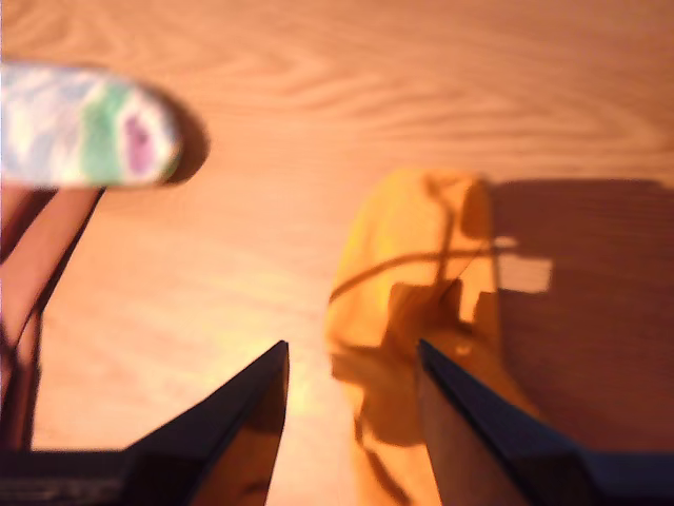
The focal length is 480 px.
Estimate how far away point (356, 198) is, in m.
0.249
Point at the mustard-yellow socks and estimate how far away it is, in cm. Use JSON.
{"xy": [421, 265], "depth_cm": 20.8}
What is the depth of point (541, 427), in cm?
8.6
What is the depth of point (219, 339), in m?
0.247
